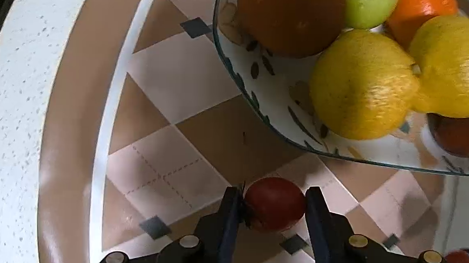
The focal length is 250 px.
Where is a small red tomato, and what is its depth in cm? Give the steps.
Pixel: (276, 204)
Edges: (274, 176), (274, 232)
Size in pixels = 232 - 176 = 56 px
Actual size ≈ 2.7 cm
Depth = focal length × actual size / size in pixels = 250 × 2.7 / 56 = 12.1 cm
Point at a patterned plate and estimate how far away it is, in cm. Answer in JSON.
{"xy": [253, 79], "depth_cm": 12.3}
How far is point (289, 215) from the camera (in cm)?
11.2
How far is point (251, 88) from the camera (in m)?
0.118
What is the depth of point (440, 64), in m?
0.102
